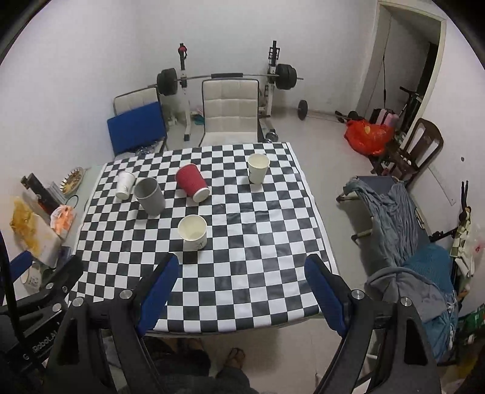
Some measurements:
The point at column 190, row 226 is eighty millimetres above the tabletop.
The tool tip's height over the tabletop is three hundred seventy-nine millimetres.
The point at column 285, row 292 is zero millimetres above the tabletop.
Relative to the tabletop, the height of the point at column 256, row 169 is seventy-eight millimetres.
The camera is five hundred five millimetres above the tabletop.
